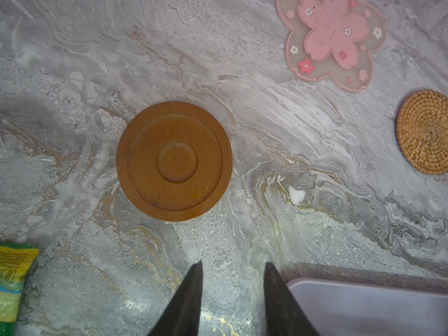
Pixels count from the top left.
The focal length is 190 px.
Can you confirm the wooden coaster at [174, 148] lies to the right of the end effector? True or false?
False.
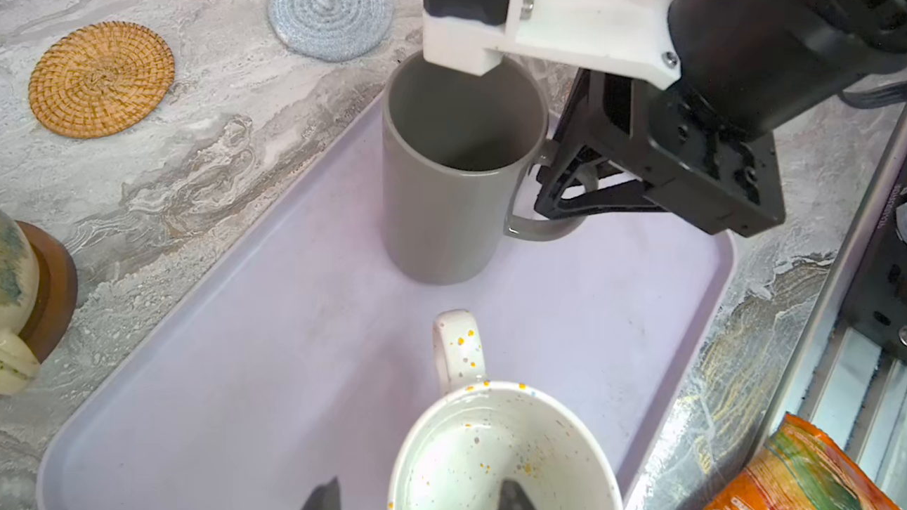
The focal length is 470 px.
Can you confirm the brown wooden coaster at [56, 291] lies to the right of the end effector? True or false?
False.
